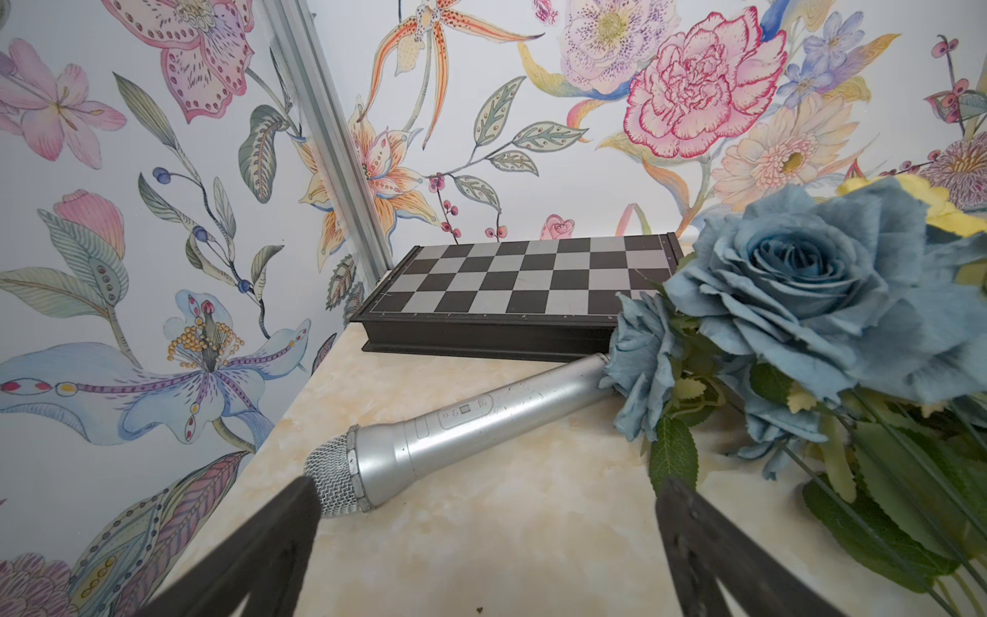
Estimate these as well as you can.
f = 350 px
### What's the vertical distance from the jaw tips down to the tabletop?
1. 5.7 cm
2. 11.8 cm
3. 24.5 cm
2. 11.8 cm

